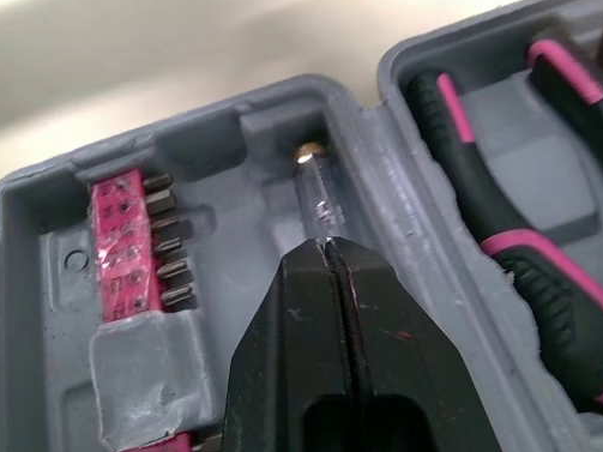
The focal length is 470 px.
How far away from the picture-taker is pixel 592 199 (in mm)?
126

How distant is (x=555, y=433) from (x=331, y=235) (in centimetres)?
6.6

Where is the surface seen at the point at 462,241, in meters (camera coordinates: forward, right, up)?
(0.119, 0.040, -0.004)

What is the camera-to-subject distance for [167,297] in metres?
0.127

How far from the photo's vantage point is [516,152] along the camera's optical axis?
0.135 m

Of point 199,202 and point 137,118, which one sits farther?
point 137,118

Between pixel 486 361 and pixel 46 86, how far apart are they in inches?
7.24

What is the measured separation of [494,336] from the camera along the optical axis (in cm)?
10.8

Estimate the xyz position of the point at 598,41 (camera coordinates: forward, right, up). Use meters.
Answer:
(0.146, 0.091, 0.057)

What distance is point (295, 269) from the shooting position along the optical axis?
0.255 feet

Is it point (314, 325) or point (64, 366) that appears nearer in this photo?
point (314, 325)

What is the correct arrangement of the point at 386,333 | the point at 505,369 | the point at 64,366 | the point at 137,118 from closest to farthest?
1. the point at 386,333
2. the point at 505,369
3. the point at 64,366
4. the point at 137,118

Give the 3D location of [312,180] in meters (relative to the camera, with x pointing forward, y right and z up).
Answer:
(0.135, 0.003, 0.013)

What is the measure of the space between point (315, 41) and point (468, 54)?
5.4 centimetres

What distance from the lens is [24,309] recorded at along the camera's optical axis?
132 millimetres

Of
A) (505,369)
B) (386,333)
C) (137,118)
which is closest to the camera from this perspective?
(386,333)

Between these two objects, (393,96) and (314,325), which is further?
(393,96)

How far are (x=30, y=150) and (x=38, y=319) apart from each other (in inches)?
2.77

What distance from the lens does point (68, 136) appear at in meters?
0.171

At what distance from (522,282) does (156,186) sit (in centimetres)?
10.5

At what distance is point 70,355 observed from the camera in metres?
0.132

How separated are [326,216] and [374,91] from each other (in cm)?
5.5

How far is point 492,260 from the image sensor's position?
0.384ft
